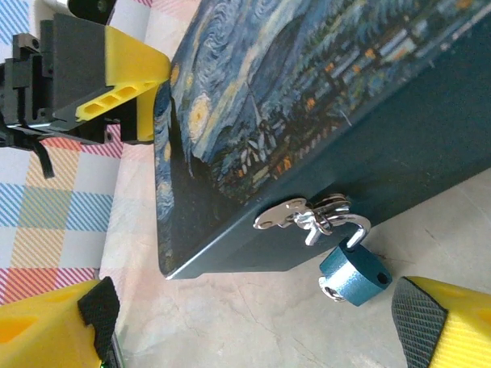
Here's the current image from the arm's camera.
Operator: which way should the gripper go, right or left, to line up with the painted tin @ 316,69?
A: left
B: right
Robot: B
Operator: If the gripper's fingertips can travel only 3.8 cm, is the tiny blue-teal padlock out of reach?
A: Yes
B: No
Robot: A
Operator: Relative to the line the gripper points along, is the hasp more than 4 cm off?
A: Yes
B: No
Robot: B
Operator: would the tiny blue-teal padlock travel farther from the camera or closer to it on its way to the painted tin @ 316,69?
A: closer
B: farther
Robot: A
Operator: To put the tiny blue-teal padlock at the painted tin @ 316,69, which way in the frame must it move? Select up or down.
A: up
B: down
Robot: A
